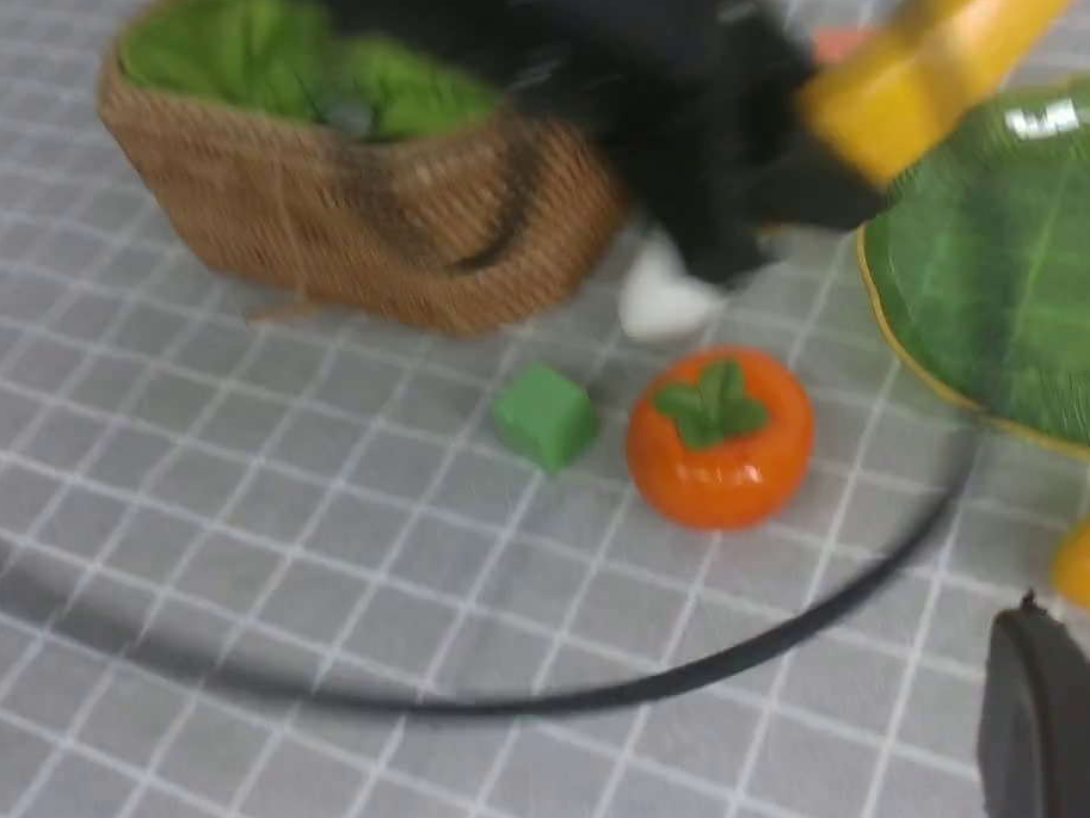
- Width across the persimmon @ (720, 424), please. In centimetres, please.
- Around 8.2 cm across.
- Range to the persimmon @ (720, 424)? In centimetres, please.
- 46.3 cm.
